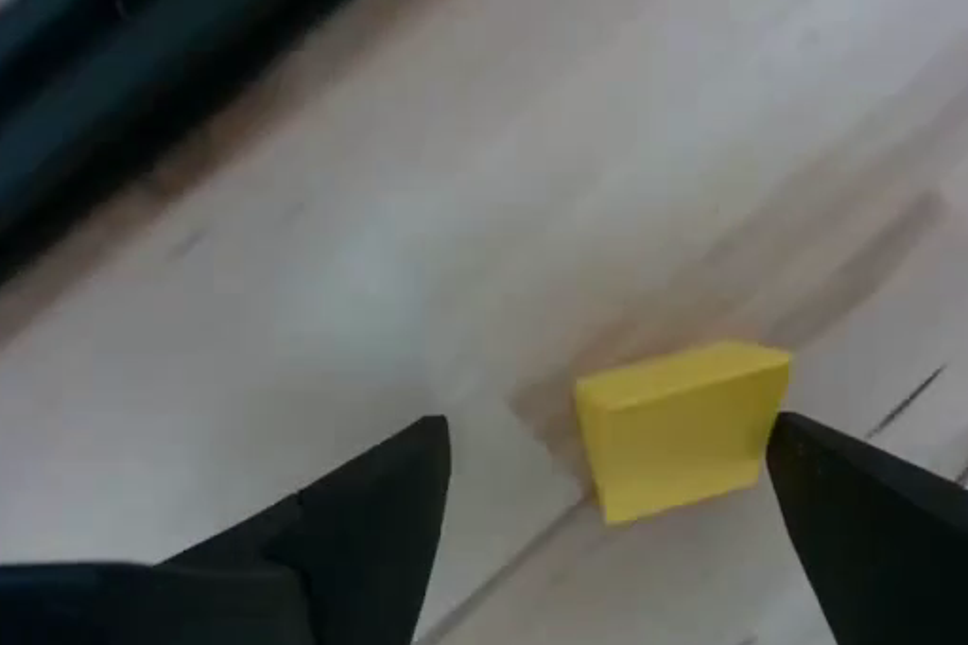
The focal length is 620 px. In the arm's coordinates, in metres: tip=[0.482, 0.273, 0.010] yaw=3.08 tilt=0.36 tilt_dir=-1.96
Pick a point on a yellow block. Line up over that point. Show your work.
Yellow block: at (679, 413)
Going straight down, the gripper lands at: (609, 444)
Error right in the image ≈ 0.009 m
Error up in the image ≈ 0.008 m
Image right, in the arm's axes = (cos(yaw), sin(yaw)) = (cos(3.08), sin(3.08)) = (-0.998, 0.062)
Image up, in the arm's axes = (-sin(yaw), cos(yaw)) = (-0.062, -0.998)
Move = error right × image right + error up × image up = 0.009 × (-0.998, 0.062) + 0.008 × (-0.062, -0.998) = (-0.009, -0.007) m
Goal = tip + move = (0.482, 0.273) + (-0.009, -0.007) = (0.473, 0.266) m
Distance to move = √((-0.009)² + (-0.007)²) = 0.011 m
Already lined up (within 0.02 m)? 0.011 < 0.02, so yes
